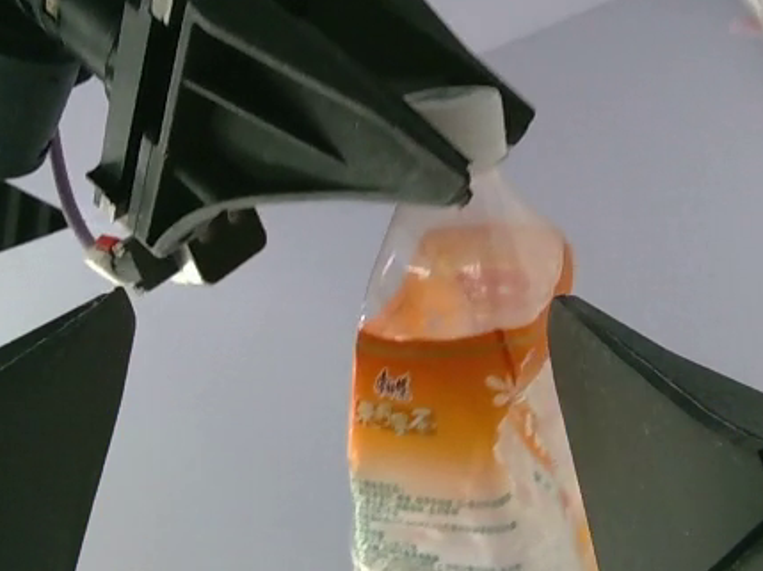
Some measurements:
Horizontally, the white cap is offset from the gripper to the right.
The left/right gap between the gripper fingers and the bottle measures 3.0 centimetres right.
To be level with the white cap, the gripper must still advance 5.0 centimetres.
